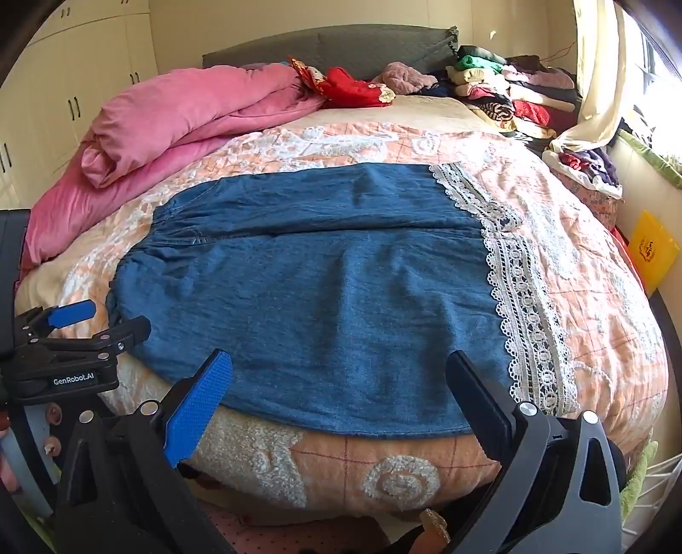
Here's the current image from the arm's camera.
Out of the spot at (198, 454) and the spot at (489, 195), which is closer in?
The spot at (198, 454).
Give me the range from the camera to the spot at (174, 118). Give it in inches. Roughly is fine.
17in.
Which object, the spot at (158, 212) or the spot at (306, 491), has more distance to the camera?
The spot at (158, 212).
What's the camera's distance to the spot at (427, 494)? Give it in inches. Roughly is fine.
6in.
